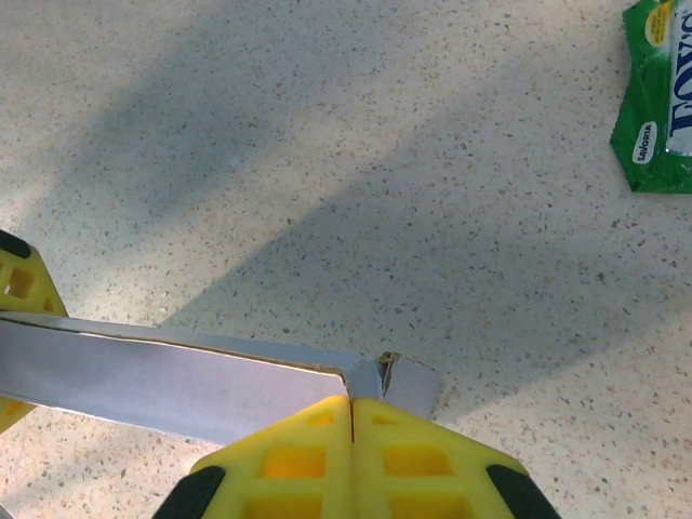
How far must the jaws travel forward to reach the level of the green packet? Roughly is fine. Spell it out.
seventeen centimetres

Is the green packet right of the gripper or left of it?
right

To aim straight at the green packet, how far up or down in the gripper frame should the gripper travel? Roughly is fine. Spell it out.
up: three centimetres

